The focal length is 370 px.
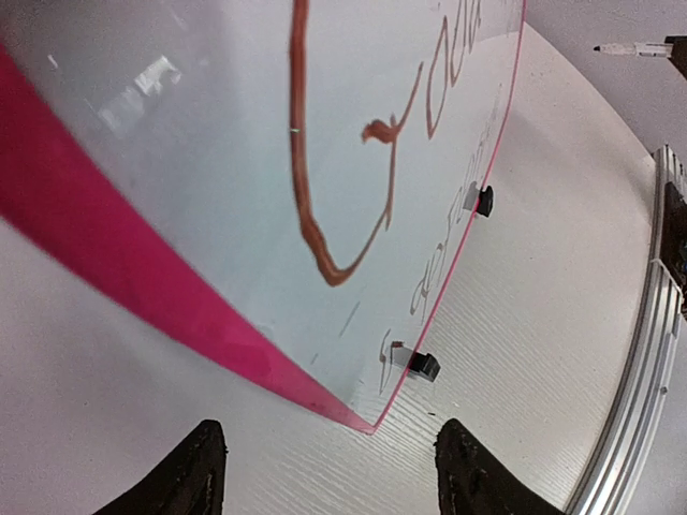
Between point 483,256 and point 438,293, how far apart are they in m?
0.065

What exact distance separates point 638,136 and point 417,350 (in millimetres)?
637

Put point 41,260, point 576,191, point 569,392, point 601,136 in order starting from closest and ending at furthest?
point 41,260 < point 569,392 < point 576,191 < point 601,136

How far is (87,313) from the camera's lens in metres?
0.212

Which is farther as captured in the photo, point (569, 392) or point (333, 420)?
point (569, 392)

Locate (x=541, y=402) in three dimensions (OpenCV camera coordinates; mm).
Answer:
(188, 138, 275)

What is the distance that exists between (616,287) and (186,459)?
0.463 metres

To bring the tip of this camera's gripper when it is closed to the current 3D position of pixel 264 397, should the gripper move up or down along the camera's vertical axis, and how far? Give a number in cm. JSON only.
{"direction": "down", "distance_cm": 4.6}

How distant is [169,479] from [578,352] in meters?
0.373

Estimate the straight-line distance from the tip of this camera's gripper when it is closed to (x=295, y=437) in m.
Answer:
0.152

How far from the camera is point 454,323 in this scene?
278 mm

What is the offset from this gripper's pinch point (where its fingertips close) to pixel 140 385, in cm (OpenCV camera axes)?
(-12.9, 3.8, 11.5)

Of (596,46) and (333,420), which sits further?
(596,46)

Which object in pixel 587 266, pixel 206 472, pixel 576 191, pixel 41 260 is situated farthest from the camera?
pixel 576 191

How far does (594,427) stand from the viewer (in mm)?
281

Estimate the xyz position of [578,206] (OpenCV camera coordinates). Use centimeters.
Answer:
(28.8, -5.3, 36.4)

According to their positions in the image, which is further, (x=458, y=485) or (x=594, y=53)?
(x=594, y=53)

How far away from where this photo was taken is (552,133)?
0.394 m

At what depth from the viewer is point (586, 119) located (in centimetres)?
43.7

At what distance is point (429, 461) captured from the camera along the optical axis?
0.782 feet

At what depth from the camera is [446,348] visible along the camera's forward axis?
0.270 meters

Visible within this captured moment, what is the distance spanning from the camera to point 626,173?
1.407ft

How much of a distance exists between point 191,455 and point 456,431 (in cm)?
6.5

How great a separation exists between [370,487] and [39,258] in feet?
0.976

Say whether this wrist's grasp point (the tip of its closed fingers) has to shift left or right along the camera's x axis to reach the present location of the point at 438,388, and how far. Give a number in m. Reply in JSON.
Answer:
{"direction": "right", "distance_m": 0.079}

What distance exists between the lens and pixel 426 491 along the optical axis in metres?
0.230

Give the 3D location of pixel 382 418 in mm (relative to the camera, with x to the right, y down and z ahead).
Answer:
(35, 120, 241)
